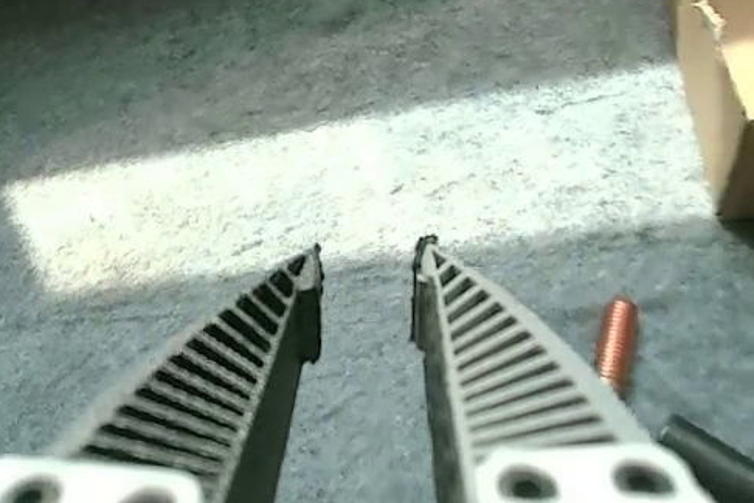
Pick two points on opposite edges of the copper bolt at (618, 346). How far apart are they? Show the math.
Physical span ≈ 1.1 cm
Opposite edges: (596, 344), (634, 348)
Span in the image = √((634 - 596)² + (348 - 344)²) = 38 px
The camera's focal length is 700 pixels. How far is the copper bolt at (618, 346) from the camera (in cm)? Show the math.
Distance from the camera = focal length · physical span / span in the image = 700 · 1.1 / 38 = 20.3 cm
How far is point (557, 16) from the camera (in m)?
0.313
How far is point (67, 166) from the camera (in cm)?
32.8
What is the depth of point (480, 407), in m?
0.091
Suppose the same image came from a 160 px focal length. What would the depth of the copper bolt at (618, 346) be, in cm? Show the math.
Distance from the camera = focal length · physical span / span in the image = 160 · 1.1 / 38 = 4.6 cm
